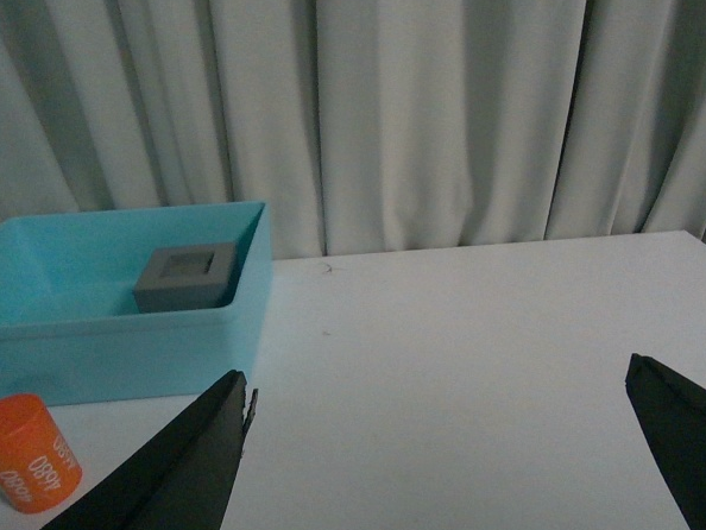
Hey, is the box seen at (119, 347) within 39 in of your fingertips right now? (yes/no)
Yes
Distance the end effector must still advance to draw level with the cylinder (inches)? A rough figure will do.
6
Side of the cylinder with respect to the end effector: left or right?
left
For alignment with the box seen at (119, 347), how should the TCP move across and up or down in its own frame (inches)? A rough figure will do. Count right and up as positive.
(-9, -8)
